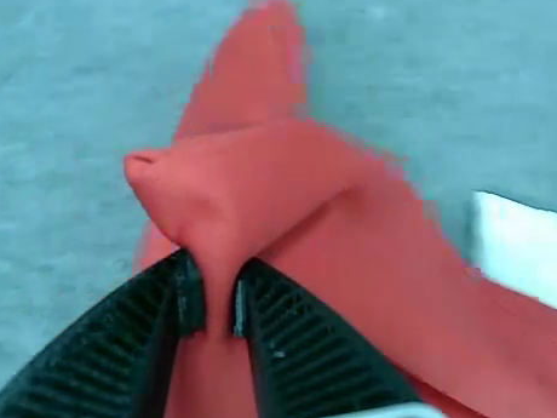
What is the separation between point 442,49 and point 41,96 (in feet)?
0.67

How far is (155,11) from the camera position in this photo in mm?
243

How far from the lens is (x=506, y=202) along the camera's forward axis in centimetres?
28.9

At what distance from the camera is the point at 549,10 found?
12.77 inches

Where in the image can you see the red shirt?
(260, 193)

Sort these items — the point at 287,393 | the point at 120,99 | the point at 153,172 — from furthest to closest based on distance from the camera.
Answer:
the point at 120,99 > the point at 153,172 > the point at 287,393

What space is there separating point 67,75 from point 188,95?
0.05 meters

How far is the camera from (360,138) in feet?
0.91

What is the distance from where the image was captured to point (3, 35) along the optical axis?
0.723ft

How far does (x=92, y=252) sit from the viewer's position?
228 millimetres

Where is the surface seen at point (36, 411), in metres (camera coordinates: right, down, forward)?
(-0.035, 0.029, 0.080)

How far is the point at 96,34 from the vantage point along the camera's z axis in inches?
9.20

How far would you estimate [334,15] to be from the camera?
27.5cm

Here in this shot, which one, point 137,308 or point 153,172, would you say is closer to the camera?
point 137,308

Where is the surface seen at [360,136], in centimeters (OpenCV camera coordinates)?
(4.1, -3.6, 27.7)

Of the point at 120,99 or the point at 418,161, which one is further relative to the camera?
the point at 418,161

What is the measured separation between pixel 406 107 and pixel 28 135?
7.21 inches

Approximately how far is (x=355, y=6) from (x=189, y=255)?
0.647 feet
